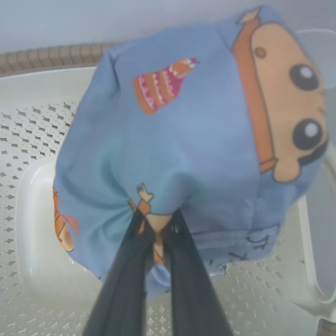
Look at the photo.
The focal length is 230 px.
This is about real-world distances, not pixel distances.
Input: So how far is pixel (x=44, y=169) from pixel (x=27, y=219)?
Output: 5.6 cm
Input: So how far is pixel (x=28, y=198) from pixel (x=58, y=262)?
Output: 7.7 cm
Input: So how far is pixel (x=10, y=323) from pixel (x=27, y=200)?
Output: 11.7 cm
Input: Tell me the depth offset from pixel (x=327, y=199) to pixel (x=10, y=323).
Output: -5.8 cm
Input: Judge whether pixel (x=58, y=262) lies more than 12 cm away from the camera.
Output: yes
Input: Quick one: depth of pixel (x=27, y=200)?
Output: 24.1 cm
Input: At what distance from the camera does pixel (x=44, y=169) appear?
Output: 24.2 cm
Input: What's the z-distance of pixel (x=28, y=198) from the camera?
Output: 24.1 cm
